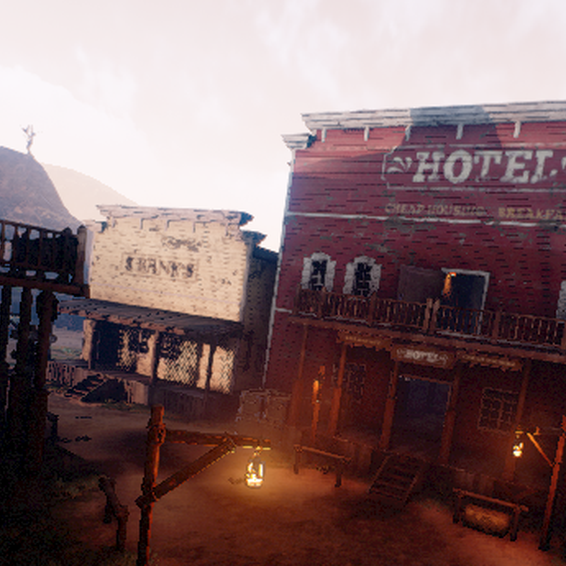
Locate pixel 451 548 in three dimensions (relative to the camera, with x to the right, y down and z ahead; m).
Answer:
(3.92, 6.17, 10.99)

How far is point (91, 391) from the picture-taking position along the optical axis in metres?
23.3

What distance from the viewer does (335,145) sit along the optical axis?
2202 cm

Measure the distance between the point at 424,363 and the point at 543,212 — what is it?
265 inches

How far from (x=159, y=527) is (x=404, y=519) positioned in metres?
6.08

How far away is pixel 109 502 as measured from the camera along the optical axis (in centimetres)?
1097

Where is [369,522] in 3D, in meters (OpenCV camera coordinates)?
(2.17, 6.00, 12.21)

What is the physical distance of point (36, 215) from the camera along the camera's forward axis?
240 ft

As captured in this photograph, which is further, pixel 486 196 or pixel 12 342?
pixel 12 342

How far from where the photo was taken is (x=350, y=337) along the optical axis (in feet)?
55.6

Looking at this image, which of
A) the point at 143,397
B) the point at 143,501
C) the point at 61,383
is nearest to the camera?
the point at 143,501

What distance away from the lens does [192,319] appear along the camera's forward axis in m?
23.9

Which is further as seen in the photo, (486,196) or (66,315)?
(66,315)

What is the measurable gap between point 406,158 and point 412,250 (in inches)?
136

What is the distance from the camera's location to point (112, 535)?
10388 millimetres

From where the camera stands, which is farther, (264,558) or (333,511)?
(333,511)

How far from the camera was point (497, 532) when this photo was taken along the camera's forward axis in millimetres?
11908

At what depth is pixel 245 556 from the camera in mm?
9860

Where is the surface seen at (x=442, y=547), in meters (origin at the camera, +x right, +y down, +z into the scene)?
(3.70, 6.15, 11.06)

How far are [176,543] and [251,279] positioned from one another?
1462 centimetres

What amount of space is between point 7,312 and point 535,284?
1547 cm

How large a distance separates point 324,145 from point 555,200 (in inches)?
369

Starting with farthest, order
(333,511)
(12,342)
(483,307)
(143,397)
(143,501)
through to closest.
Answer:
(12,342), (143,397), (483,307), (333,511), (143,501)
